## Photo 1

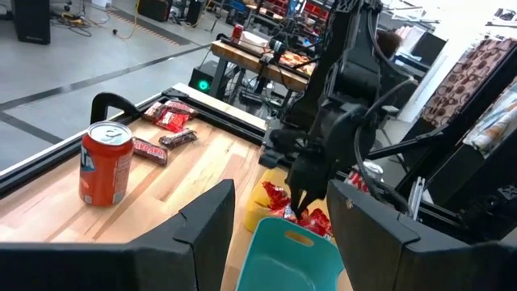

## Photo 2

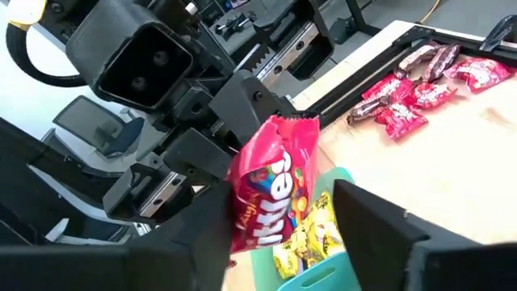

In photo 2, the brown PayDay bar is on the right.
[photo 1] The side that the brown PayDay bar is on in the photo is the left.
